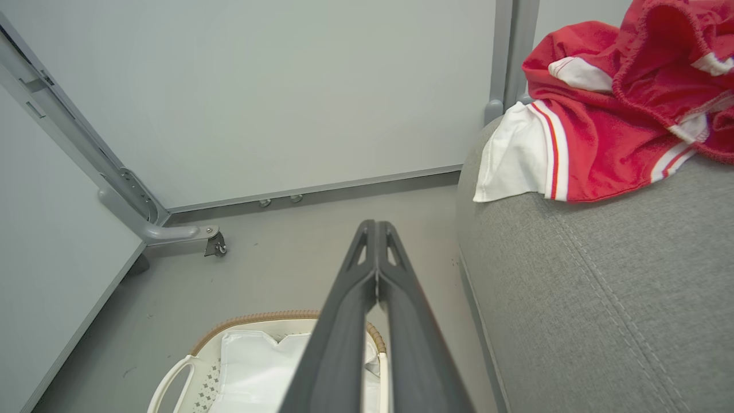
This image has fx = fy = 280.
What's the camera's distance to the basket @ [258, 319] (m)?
That's 0.455 m.

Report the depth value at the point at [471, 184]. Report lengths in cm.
I'd say 39.3 cm.

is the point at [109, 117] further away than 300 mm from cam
yes

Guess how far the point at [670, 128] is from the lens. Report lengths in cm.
It's about 21.8 cm away.

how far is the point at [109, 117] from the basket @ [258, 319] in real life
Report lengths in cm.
That's roughly 68.6 cm.

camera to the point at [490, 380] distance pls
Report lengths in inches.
I'd estimate 18.2 in.

